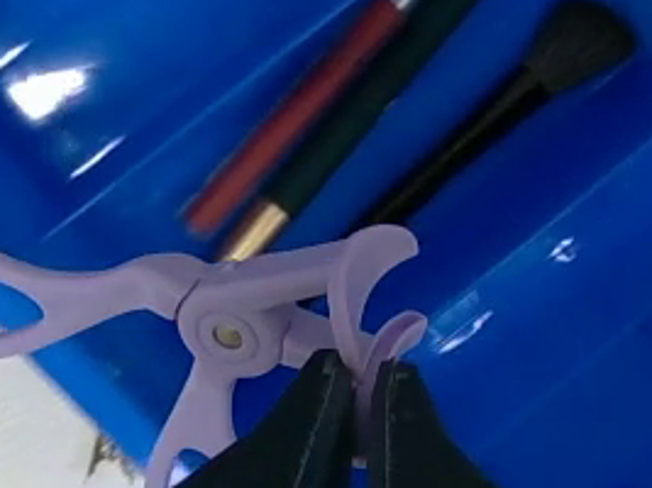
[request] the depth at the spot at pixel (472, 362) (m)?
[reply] around 0.336m
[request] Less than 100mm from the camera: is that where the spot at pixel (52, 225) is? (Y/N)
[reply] N
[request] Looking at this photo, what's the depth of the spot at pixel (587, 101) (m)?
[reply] around 0.309m
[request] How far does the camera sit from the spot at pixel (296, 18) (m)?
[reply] around 0.292m
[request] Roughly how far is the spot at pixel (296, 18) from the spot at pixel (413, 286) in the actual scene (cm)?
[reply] around 8.8cm
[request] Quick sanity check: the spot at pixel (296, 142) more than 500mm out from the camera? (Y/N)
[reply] N
